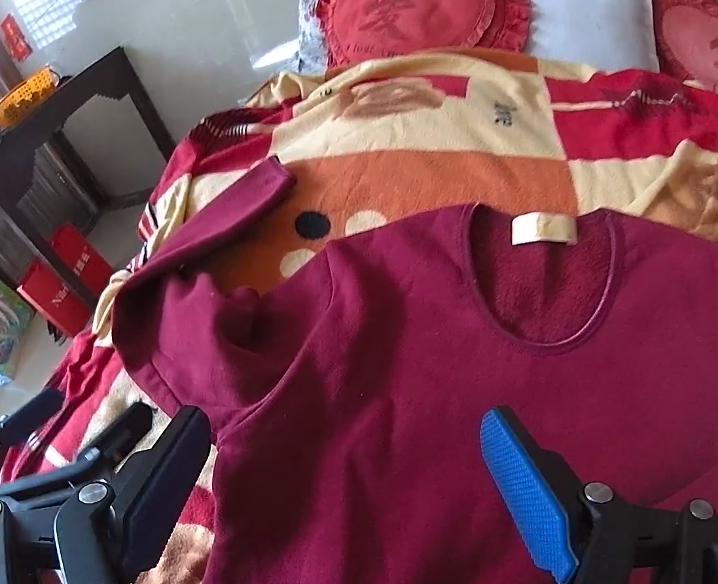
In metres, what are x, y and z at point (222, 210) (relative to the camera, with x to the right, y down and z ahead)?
(-0.136, -0.082, 0.380)

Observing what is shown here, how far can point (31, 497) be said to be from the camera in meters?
0.111

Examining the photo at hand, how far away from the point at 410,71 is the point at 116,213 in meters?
2.032

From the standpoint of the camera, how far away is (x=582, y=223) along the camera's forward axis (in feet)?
0.788

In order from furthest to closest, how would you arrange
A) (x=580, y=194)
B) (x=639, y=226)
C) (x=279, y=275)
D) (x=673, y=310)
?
(x=279, y=275) → (x=580, y=194) → (x=639, y=226) → (x=673, y=310)

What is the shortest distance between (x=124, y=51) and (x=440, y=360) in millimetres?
1780

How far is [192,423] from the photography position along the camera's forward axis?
3.90 inches

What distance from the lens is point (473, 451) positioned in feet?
0.688

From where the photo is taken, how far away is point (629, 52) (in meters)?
0.498

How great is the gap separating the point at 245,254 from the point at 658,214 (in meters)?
0.336

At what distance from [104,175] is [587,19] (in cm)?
229.6

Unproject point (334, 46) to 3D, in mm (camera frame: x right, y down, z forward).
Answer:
(-48, -509, 725)

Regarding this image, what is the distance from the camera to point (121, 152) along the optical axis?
171.0 cm

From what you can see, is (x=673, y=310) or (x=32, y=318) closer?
(x=673, y=310)

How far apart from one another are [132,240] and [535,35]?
174.8cm

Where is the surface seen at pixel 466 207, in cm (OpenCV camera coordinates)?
(7.6, -6.0, 27.5)

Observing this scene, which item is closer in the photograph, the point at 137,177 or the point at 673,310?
the point at 673,310

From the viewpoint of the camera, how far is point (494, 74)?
40.7cm

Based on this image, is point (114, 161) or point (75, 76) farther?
point (114, 161)

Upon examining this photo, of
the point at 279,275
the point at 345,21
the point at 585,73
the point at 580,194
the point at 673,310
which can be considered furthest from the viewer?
the point at 345,21

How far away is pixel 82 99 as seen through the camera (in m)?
1.120

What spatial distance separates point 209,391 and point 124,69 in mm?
1671

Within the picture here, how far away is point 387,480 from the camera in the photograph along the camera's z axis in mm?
211
